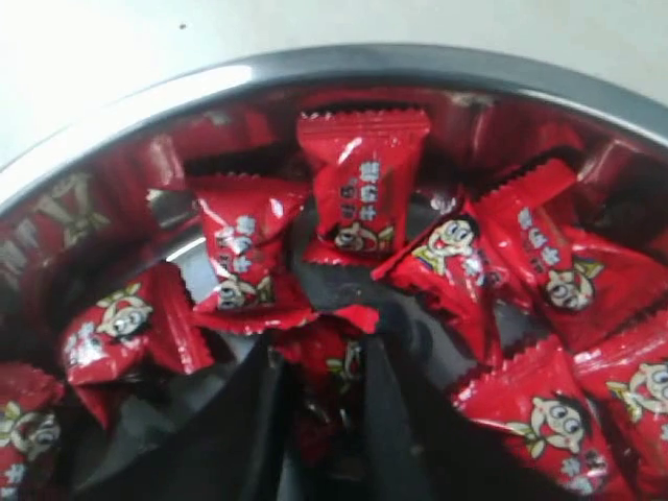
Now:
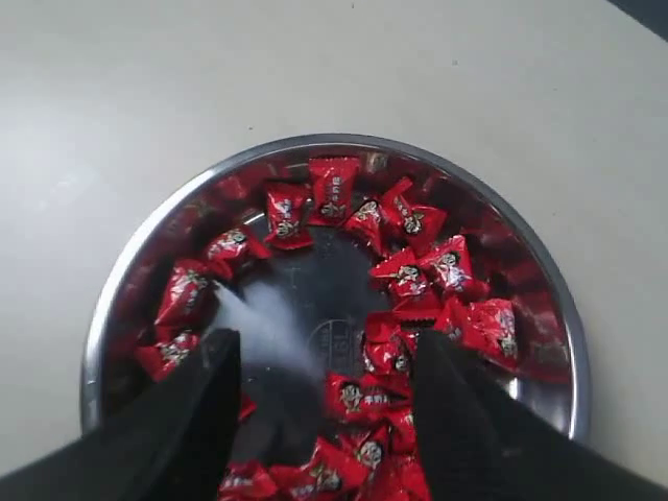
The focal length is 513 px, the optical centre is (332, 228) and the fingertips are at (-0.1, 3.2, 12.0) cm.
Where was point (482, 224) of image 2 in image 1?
out of view
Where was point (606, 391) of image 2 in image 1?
out of view
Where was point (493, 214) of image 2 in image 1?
out of view
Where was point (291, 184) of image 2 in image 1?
[259, 172]
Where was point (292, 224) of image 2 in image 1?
[254, 286]
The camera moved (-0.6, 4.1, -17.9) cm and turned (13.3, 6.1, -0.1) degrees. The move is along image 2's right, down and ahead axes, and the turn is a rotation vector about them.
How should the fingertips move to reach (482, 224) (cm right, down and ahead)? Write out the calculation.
Same point in image 1: out of view, so can't triangulate
Depth by eye ≈ 28.6 cm
Right of the camera = (x - centre x) × depth / focal length = (482 - 332) × 28.6 / 513 = 8.4 cm
Down from the camera = (y - centre y) × depth / focal length = (224 - 228) × 28.6 / 513 = -0.2 cm
Offset = (right, down, depth) - fingertips = (8.4, -0.2, 28.6) - (-0.1, 3.2, 12.0) = (8.5, -3.4, 16.6) cm
Between the fingers? no
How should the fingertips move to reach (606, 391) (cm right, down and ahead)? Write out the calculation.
Same point in image 1: out of view, so can't triangulate
Depth by eye ≈ 27.5 cm
Right of the camera ≈ 14.5 cm
Down from the camera ≈ 8.6 cm
Offset = (right, down, depth) - fingertips = (14.5, 8.6, 27.5) - (-0.1, 3.2, 12.0) = (14.6, 5.4, 15.5) cm
Between the fingers? no
